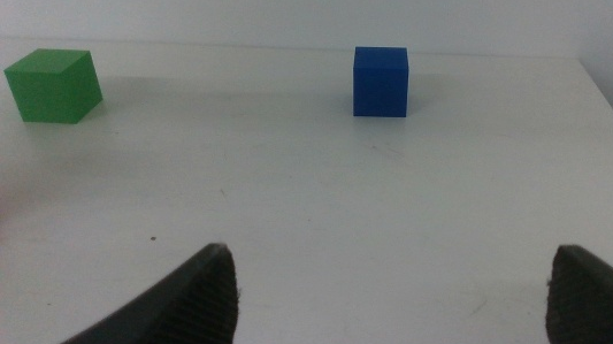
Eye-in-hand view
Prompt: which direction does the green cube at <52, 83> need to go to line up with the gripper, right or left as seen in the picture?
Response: right

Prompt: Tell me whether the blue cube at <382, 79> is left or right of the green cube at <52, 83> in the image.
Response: right

